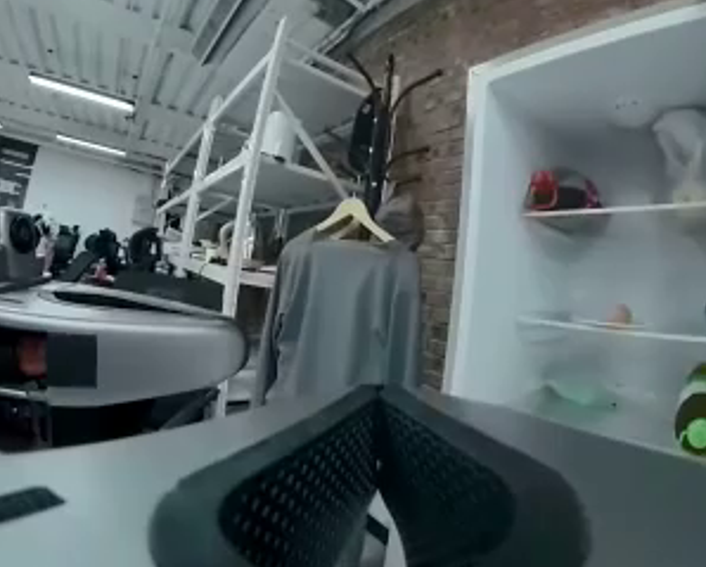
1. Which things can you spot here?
Gripper fingers, grey garment, wooden hanger, white shelving, coat rack, brick wall, lit cabinet with shelves, ceiling lights
2. From the camera, how far is the spot at pixel [361, 245]?
931 millimetres.
3. I want to know how far the spot at pixel [493, 238] is from the camera.
584 millimetres.
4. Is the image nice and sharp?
No, it's fairly soft and low in detail, though the main shapes are still easy to make out.
5. Which sits in front relative to the camera, the egg at [614, 316] or the spot at pixel [318, 107]?
The egg at [614, 316].
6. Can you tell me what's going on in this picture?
A robot gripper's dark, textured fingers point into a workshop-like room with a grey garment on a hanger, white metal shelving, a brick wall and an open fridge-like cabinet holding a few items.
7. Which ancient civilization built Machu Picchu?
Machu Picchu was built by the Inca in the 15th century.
8. From where this photo was taken, how far away is the spot at pixel [290, 219]?
2242 millimetres.
